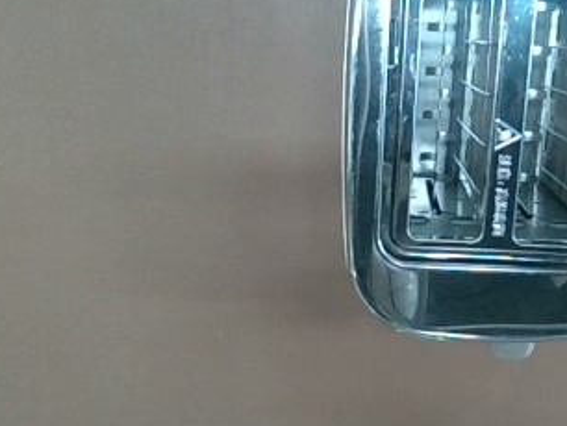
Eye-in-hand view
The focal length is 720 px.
Query: Give the depth of the toaster @ 506,150 relative to the camera. (Unit: cm)
Result: 33.0
Query: How far does the spot at pixel 551,97 lie from the point of view of this shot, in cm?
Result: 41.1
Query: So how far away from us is the spot at pixel 417,293 in this picture, in cm?
Result: 35.3
